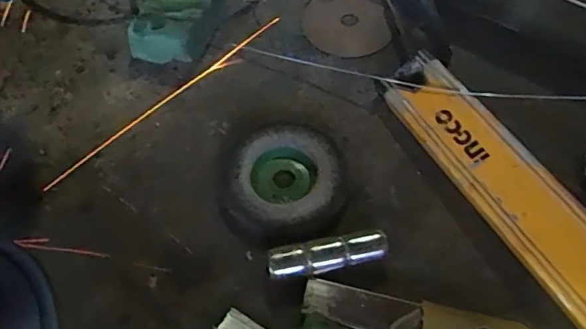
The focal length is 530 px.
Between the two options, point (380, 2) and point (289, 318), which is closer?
point (289, 318)

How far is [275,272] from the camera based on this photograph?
0.341 metres

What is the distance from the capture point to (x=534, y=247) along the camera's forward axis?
329 millimetres

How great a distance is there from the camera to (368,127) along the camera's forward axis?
411 mm

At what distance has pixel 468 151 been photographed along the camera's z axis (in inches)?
14.50

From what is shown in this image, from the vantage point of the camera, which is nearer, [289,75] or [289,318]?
[289,318]

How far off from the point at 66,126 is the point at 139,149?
0.069 m

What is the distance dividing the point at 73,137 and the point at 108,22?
0.131 metres

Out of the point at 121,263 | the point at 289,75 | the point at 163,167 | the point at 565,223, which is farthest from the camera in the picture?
the point at 289,75

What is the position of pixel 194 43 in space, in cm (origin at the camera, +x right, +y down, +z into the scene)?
(-8.4, -10.3, 44.1)

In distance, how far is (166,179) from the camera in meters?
0.398

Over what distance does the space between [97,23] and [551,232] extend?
41.7 cm

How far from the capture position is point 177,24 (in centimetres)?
43.8

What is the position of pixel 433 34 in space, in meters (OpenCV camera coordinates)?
(0.121, -0.112, 0.452)

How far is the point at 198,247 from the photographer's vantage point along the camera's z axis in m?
0.371

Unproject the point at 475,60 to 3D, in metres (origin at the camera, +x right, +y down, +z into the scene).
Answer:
(0.151, -0.087, 0.437)

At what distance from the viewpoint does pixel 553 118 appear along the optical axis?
0.415 m

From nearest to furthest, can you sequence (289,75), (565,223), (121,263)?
(565,223) → (121,263) → (289,75)

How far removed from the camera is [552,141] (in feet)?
1.353

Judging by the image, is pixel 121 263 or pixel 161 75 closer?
pixel 121 263

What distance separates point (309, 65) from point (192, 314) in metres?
0.221

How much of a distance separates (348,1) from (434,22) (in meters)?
0.081

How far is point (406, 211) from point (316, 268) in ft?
0.263
